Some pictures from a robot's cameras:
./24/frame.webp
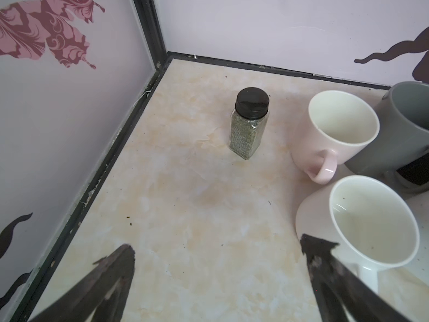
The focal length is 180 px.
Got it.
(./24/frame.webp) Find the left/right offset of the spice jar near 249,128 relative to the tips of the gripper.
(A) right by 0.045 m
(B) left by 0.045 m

A

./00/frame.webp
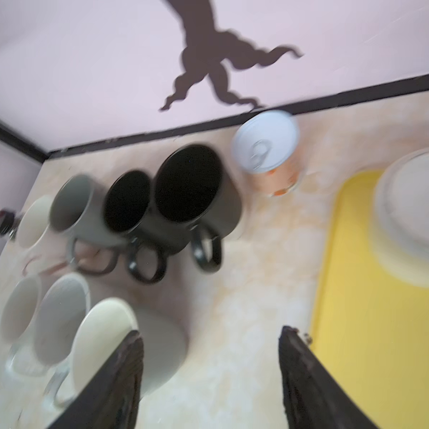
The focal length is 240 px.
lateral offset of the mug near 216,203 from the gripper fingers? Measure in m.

Right by 0.009 m

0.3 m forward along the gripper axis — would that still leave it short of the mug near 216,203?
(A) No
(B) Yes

A

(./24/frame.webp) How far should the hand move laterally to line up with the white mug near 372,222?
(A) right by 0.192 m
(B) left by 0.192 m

A

